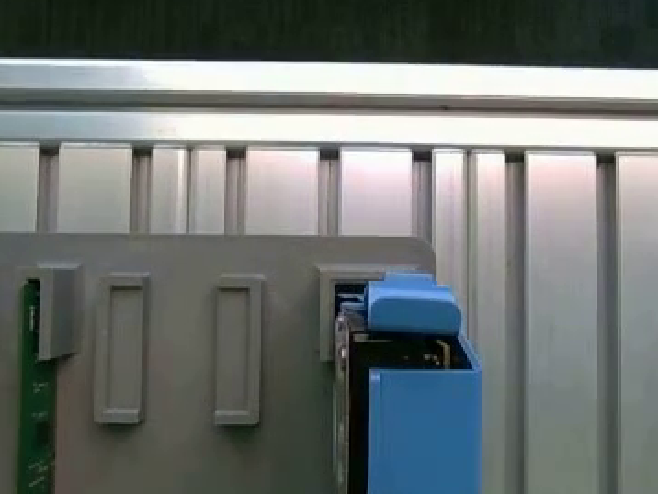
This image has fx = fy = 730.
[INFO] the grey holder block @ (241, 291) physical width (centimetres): 1.8
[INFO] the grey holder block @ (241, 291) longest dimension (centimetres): 5.8
